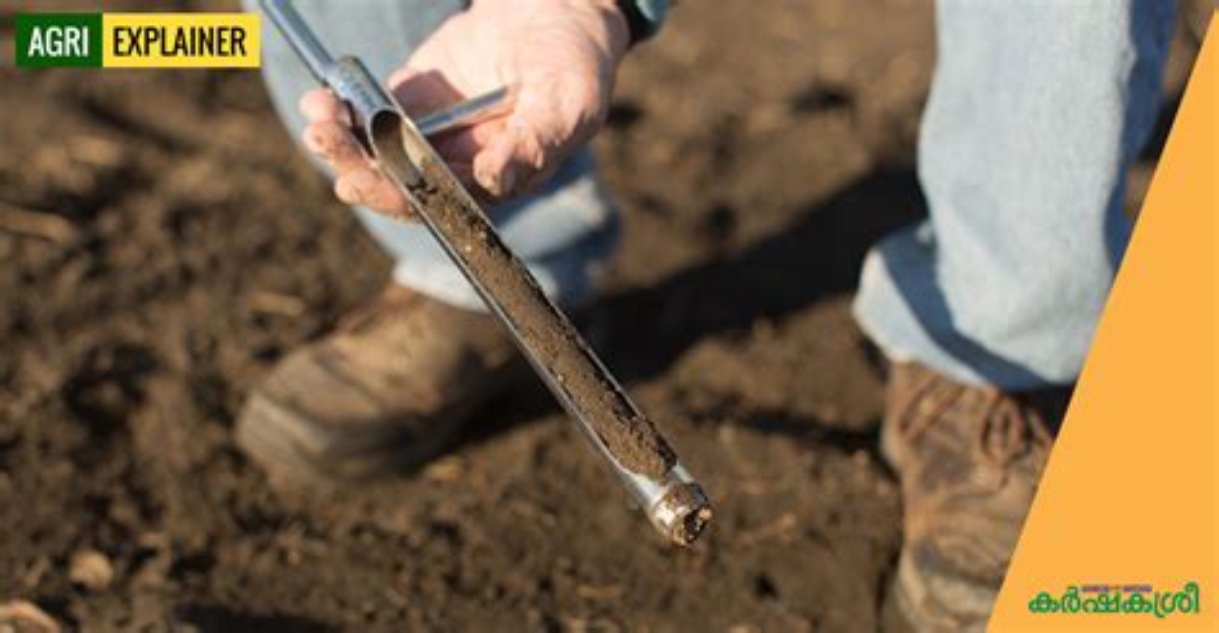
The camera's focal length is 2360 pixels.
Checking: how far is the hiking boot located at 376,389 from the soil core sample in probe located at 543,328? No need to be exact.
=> 0.5 m
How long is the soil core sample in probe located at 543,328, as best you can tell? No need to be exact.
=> 0.2 m
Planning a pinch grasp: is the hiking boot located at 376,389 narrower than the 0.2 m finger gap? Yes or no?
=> Yes
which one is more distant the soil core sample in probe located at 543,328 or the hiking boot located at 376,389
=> The hiking boot
